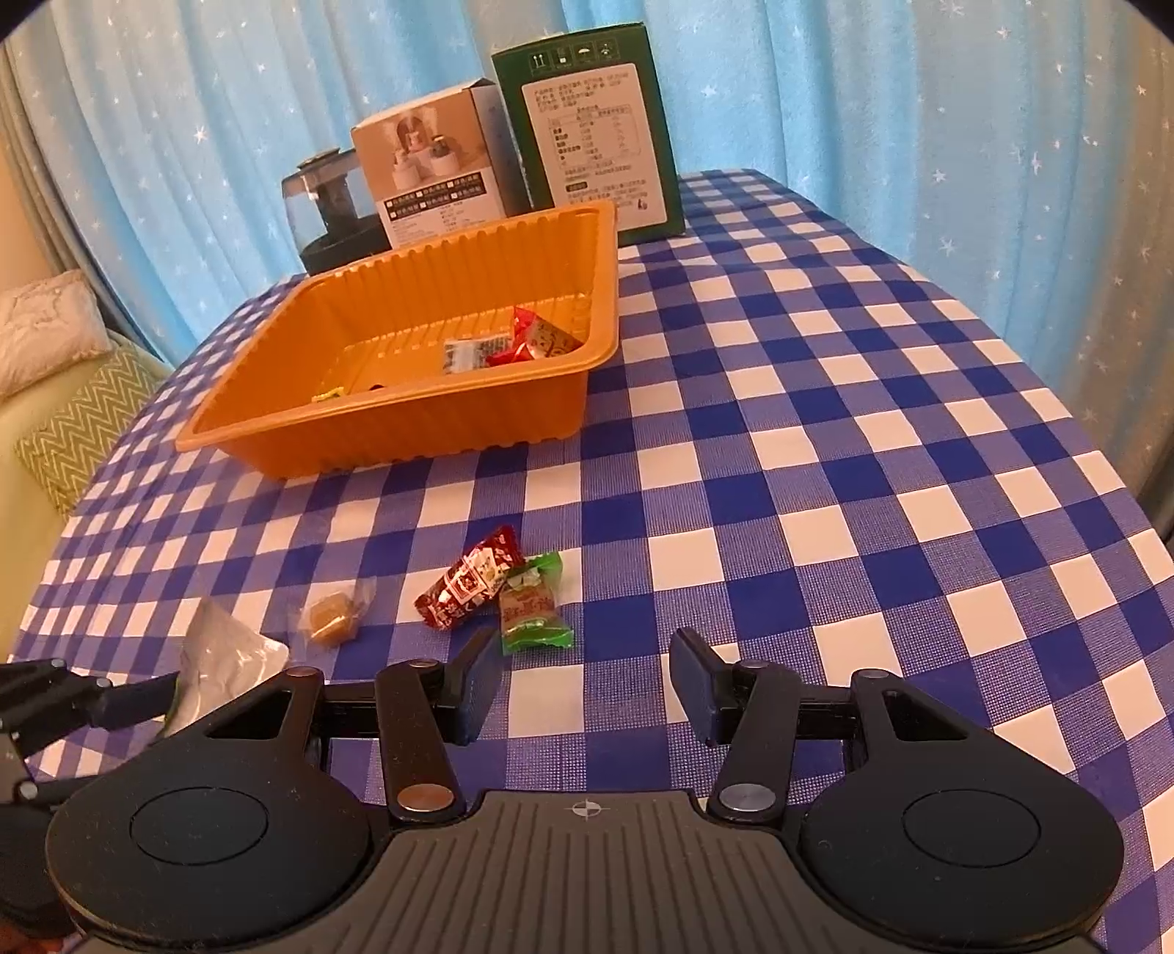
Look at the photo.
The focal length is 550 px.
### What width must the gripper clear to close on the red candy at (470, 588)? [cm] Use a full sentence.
The true width of the red candy at (470, 588) is 2.1 centimeters.

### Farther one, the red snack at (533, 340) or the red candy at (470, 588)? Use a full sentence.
Checking the red snack at (533, 340) against the red candy at (470, 588), the farther from the camera turns out to be the red snack.

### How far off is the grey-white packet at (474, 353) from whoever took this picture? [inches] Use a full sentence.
Measured from the camera, the grey-white packet at (474, 353) is 12.8 inches away.

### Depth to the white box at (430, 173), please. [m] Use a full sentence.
The white box at (430, 173) appears at a camera distance of 0.465 meters.

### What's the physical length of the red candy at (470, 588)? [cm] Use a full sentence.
The longest side of the red candy at (470, 588) is approximately 5.1 centimeters.

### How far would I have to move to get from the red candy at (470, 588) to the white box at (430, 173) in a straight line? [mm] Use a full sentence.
distance from the red candy at (470, 588) to the white box at (430, 173) is roughly 460 millimeters

